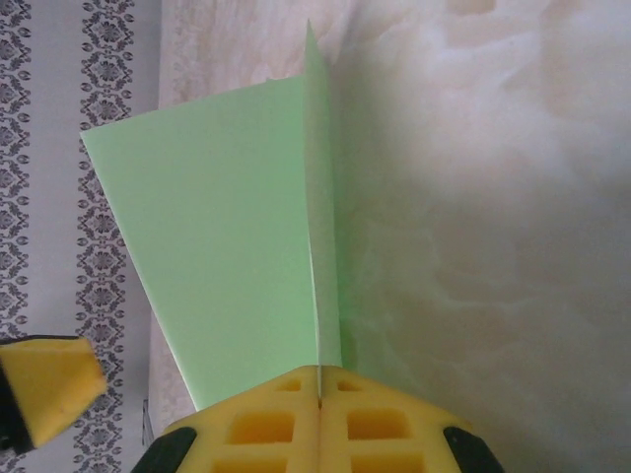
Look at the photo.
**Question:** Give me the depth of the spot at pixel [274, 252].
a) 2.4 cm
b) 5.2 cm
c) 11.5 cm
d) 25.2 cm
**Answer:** c

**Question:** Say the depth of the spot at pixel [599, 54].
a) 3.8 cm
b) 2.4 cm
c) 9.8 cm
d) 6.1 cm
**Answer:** d

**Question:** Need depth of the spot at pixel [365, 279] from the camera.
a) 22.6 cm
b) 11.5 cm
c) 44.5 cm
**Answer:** b

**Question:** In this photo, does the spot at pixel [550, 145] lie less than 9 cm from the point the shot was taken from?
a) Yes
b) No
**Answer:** a

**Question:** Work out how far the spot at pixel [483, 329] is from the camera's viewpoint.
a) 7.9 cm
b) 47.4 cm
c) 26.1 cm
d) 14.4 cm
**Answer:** a

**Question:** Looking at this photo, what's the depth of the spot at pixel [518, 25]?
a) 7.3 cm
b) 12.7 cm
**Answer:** a

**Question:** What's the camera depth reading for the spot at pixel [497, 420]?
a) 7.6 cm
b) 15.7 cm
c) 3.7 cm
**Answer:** a

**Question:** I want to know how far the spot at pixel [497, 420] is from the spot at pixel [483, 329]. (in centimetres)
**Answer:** 1.8 cm.

